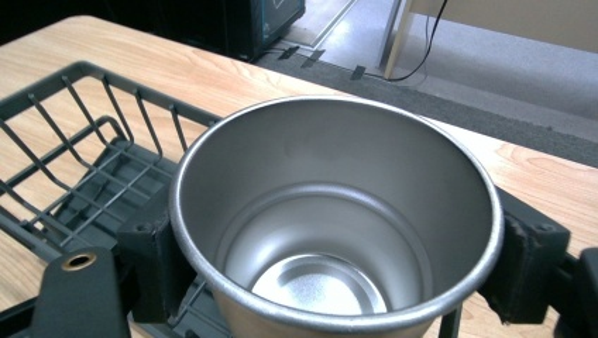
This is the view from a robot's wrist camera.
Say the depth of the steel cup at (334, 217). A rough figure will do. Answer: I'd say 0.11 meters.
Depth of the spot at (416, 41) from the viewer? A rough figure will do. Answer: It's about 1.77 meters away.
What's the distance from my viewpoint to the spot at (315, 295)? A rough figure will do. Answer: About 0.11 meters from the camera.
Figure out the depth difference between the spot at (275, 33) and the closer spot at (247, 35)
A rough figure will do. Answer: 0.24 meters behind.
